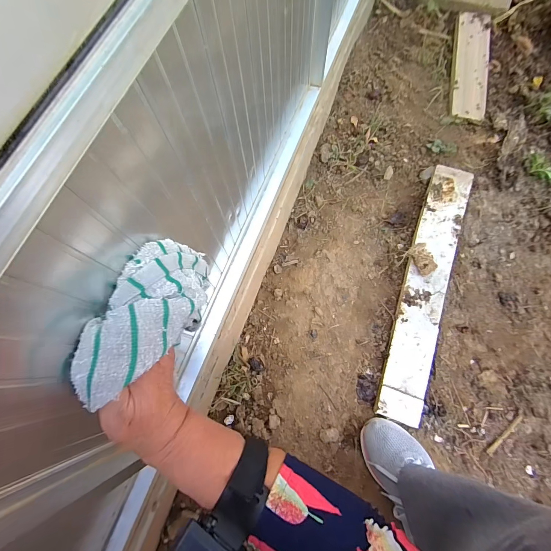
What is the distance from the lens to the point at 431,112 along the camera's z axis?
726 millimetres

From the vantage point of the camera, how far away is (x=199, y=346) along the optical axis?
48.2cm

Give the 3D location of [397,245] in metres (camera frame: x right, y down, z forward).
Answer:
(0.264, -0.065, 0.646)

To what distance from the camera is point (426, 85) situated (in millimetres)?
775

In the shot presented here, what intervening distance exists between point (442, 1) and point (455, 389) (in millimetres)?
990

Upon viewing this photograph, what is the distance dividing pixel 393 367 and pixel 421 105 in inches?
25.10

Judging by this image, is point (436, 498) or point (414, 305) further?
point (414, 305)

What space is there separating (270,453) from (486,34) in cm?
112.1

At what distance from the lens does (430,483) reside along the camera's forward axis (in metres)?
0.390

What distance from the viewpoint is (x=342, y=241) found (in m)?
0.644

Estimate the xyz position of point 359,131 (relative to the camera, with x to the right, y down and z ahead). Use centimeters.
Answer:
(20.2, -34.8, 70.2)

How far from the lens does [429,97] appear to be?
74.1 centimetres

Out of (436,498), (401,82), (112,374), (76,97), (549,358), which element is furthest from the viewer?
(401,82)

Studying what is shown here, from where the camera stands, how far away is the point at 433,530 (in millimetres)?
390

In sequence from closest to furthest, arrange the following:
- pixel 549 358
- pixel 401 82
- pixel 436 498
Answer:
pixel 436 498
pixel 549 358
pixel 401 82

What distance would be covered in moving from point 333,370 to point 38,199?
554mm

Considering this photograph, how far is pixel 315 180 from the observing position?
679mm

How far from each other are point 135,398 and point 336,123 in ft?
2.380

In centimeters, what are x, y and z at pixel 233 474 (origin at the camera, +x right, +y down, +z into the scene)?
(-3.5, 16.5, 24.9)

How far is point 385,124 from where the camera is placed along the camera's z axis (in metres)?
0.698

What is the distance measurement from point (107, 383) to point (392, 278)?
56.7cm

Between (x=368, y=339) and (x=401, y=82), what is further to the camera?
(x=401, y=82)

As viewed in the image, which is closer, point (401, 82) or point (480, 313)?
point (480, 313)
